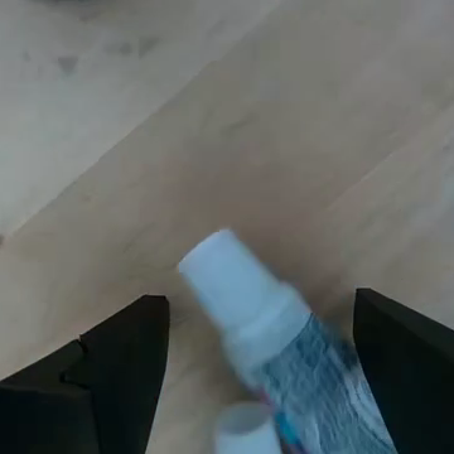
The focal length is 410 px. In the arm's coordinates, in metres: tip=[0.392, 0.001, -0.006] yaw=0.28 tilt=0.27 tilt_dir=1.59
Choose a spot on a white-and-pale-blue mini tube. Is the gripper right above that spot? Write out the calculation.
White-and-pale-blue mini tube: pixel (256, 320)
Where the gripper would land: (260, 302)
Offset right in the image: about -0.003 m
Offset up in the image: about -0.002 m
Image right, in the arm's axes = (cos(yaw), sin(yaw)) = (cos(0.28), sin(0.28)) = (0.961, 0.276)
Image up, in the arm's axes = (-sin(yaw), cos(yaw)) = (-0.276, 0.961)
Move = offset right * image right + offset up * image up = -0.003 * (0.961, 0.276) + (-0.002) * (-0.276, 0.961) = (-0.002, -0.003) m
Target = tip + move = (0.392, 0.001) + (-0.002, -0.003) = (0.390, -0.002) m
Distance to move = sqrt((-0.002)^2 + (-0.003)^2) = 0.004 m
Lined up (within 0.02 m)? 0.004 < 0.02, so yes
